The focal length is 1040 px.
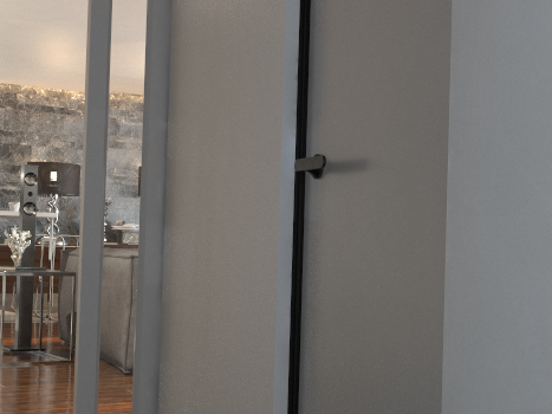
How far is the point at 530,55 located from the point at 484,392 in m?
0.43

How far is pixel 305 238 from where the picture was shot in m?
2.52

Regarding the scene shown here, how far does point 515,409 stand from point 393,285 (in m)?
0.83

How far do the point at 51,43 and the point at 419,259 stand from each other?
26.0ft

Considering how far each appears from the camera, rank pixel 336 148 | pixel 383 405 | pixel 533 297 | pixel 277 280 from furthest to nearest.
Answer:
pixel 277 280, pixel 336 148, pixel 383 405, pixel 533 297

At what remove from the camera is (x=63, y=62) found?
1042 centimetres

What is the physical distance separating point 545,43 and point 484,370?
42cm

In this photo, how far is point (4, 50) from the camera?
9.89m

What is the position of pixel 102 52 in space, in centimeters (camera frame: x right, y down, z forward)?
(-57, -51, 346)

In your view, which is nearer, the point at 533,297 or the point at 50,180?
the point at 533,297

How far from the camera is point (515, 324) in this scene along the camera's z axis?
4.14 feet

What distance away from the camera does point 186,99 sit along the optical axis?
336 centimetres

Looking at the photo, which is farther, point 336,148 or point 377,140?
point 336,148

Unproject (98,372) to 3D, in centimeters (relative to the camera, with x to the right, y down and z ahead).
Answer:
(-58, 54, 345)

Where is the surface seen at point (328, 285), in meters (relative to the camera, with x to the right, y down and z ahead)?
(0.12, 0.18, 2.38)

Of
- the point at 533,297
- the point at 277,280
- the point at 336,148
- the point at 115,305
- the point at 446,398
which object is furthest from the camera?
the point at 115,305

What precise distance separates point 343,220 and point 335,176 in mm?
114

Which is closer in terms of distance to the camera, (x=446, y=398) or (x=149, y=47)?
(x=446, y=398)

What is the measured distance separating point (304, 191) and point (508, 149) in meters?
1.26

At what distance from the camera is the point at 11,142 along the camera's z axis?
40.2 feet

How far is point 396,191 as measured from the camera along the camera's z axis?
2084mm

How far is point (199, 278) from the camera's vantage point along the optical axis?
3.14 metres

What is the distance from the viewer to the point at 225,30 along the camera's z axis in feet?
9.86
